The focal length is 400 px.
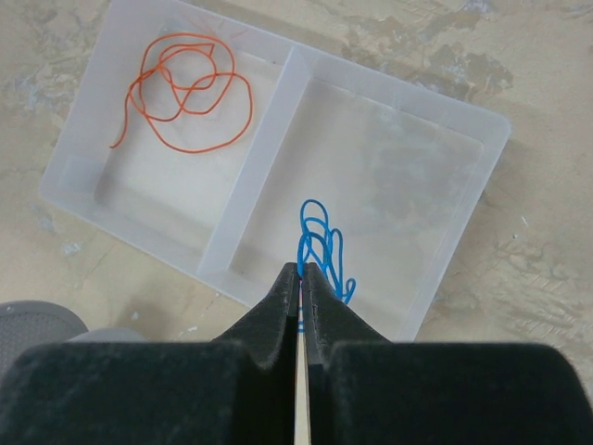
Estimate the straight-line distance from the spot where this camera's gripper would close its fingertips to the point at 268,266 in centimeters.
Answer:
17.2

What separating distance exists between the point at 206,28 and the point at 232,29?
0.04 meters

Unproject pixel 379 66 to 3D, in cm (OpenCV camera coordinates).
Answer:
(6.3, -11.9, 30.6)

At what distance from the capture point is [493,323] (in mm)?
281

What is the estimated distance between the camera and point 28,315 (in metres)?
0.27

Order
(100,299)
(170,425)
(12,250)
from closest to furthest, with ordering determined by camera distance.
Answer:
(170,425), (100,299), (12,250)

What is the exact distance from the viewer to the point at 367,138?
0.999ft

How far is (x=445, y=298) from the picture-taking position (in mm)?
289

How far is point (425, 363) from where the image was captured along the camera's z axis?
0.107ft

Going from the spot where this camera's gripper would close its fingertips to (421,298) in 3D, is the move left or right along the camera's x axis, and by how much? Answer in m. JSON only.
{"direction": "right", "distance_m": 0.084}

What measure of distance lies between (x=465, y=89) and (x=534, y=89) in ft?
0.15

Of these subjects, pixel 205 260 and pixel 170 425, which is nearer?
pixel 170 425

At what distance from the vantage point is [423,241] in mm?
293

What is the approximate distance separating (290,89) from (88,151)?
176 millimetres

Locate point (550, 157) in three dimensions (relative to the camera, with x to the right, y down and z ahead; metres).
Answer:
(0.178, -0.046, 0.276)

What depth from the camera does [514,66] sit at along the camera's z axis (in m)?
0.28

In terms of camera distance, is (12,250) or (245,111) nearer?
(245,111)

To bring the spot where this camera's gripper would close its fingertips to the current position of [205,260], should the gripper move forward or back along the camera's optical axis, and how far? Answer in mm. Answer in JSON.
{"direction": "forward", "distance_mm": 127}

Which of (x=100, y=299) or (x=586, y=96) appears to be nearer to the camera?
(x=586, y=96)

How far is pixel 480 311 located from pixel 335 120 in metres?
0.18

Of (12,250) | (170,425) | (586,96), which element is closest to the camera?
(170,425)

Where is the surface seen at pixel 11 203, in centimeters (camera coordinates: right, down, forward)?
(-26.8, -1.8, 38.0)

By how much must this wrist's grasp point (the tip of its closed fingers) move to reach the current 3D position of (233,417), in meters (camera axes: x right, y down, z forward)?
(-0.007, -0.002, -0.117)

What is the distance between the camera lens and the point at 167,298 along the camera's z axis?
0.34m

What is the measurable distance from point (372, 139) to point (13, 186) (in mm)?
334

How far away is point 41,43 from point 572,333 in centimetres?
50.4

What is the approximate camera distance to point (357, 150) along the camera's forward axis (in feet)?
1.00
